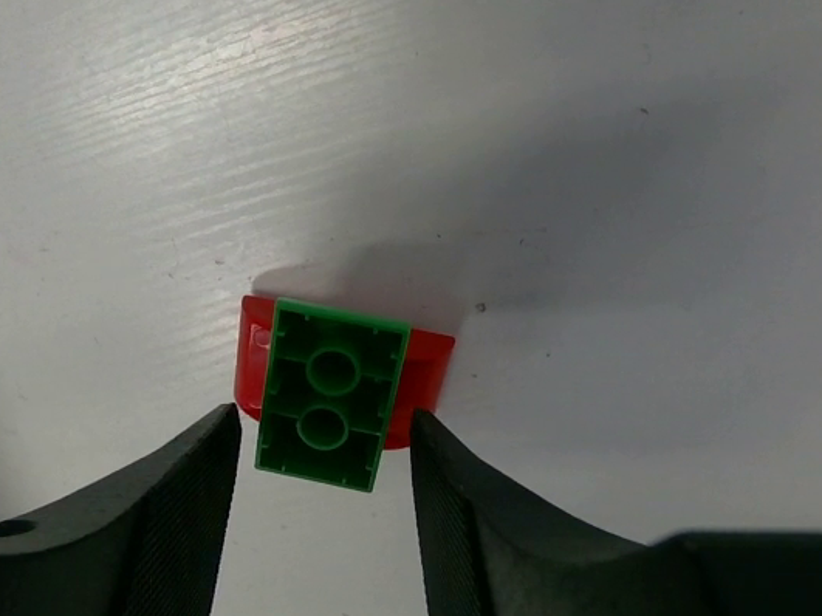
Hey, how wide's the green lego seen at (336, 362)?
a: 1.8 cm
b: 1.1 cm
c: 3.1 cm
c
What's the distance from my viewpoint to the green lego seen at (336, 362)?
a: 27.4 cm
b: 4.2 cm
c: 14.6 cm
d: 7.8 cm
c
